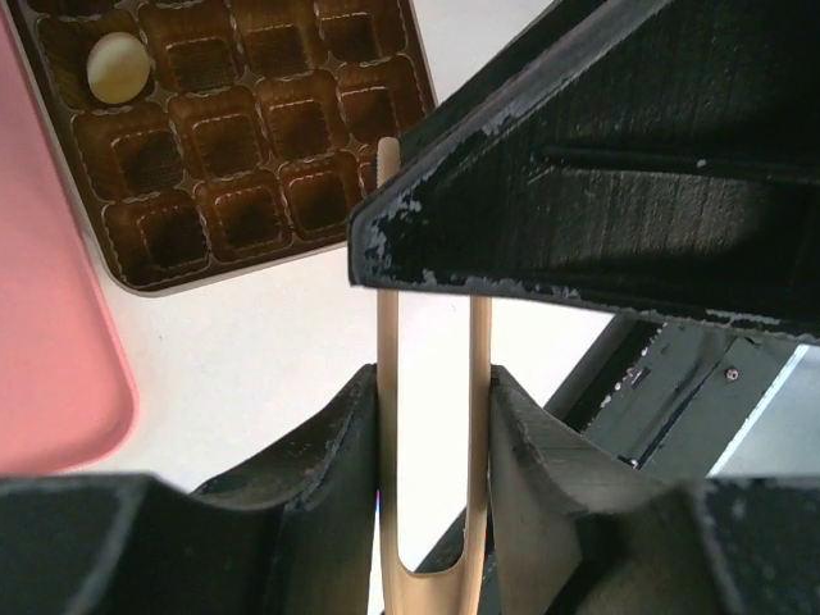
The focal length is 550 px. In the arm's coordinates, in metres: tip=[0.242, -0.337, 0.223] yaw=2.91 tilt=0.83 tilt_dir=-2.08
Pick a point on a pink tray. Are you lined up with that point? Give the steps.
Pink tray: at (12, 387)
Spot straight below the gripper: (343, 308)
Offset right in the picture ≈ -0.184 m
Offset up in the picture ≈ -0.039 m
Picture right, in the arm's axes = (cos(yaw), sin(yaw)) = (cos(2.91), sin(2.91)) = (-0.973, 0.230)
Picture up, in the arm's axes = (-sin(yaw), cos(yaw)) = (-0.230, -0.973)
Move = offset right * picture right + offset up * picture up = -0.184 * (-0.973, 0.230) + (-0.039) * (-0.230, -0.973) = (0.188, -0.004) m
New position = tip + move = (0.242, -0.337) + (0.188, -0.004) = (0.430, -0.341) m
Distance to move = sqrt(0.188^2 + (-0.004)^2) = 0.188 m
Lined up (within 0.02 m)? 0.188 >= 0.02, so no
